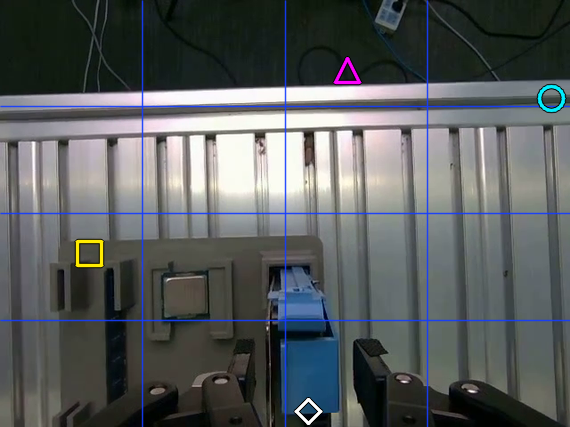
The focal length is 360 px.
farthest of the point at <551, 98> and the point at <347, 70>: point at <347, 70>
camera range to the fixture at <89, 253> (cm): 27.3
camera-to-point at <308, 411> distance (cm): 12.4
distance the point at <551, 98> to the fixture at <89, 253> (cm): 39.4
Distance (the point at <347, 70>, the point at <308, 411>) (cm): 116.2
